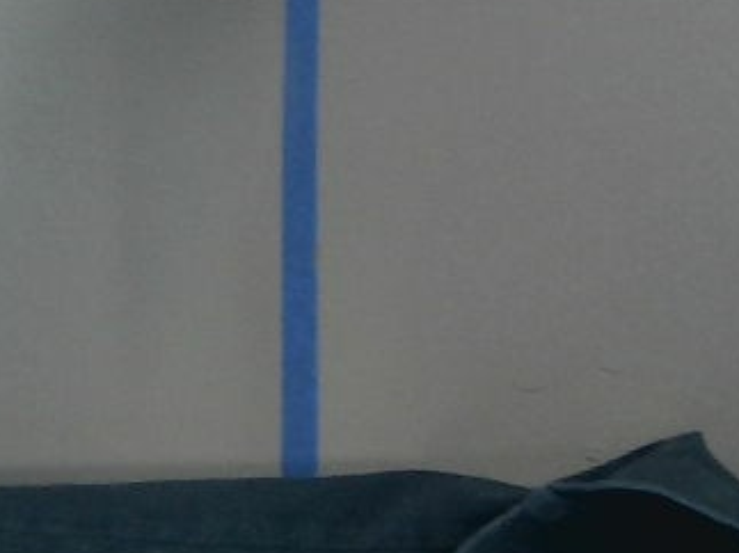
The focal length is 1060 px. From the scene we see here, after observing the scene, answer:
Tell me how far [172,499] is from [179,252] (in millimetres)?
66

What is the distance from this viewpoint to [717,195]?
247mm

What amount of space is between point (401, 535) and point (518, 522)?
0.045 meters

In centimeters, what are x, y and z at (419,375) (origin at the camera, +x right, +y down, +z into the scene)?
(1.3, 2.5, 26.5)

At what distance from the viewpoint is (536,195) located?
0.262 metres

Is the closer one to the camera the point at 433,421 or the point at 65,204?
the point at 433,421

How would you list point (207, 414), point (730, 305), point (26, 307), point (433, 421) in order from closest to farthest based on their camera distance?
point (730, 305)
point (433, 421)
point (207, 414)
point (26, 307)

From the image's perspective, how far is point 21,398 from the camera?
30.3 centimetres

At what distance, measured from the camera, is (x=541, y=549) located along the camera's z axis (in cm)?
21.5

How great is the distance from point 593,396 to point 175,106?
0.466 feet

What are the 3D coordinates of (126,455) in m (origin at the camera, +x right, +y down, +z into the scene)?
(-0.064, 0.048, 0.289)

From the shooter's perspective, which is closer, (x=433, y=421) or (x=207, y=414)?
(x=433, y=421)

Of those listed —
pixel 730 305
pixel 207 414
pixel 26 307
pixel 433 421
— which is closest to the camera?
pixel 730 305

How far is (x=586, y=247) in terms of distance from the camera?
0.839 ft

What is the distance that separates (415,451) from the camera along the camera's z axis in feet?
0.860

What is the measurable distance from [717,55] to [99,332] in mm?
179

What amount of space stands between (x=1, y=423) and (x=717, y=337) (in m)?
0.195

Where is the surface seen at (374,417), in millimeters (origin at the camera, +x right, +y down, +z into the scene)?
(1, 35, 267)

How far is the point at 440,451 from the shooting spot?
0.853 ft

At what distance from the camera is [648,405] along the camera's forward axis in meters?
0.244

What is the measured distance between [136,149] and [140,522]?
102 millimetres

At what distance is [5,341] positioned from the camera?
1.009 ft

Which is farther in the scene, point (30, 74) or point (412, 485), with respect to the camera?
point (30, 74)
